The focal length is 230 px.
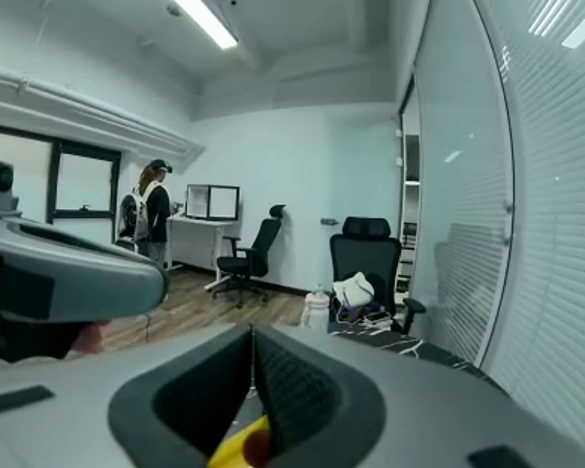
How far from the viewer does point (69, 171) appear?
71.74 inches

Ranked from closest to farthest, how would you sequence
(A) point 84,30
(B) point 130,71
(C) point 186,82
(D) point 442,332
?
(D) point 442,332
(A) point 84,30
(B) point 130,71
(C) point 186,82

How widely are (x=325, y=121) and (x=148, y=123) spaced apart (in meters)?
2.171

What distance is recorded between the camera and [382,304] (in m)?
1.534

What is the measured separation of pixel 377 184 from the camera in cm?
253.6

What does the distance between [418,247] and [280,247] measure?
1717 millimetres

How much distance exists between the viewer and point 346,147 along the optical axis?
2600 mm

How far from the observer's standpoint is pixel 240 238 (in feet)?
10.173

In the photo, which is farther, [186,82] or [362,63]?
[186,82]

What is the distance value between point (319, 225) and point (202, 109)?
2647 mm

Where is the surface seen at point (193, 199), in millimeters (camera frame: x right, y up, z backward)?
(-1353, 466, -2877)

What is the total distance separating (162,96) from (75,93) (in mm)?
1621

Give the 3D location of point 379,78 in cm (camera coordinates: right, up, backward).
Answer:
(116.1, 189.7, -242.5)

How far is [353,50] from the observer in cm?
248.6

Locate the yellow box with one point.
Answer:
(231,456)

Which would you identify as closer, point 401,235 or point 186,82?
point 401,235

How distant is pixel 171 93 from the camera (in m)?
2.725

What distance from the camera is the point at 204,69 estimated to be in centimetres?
283.7
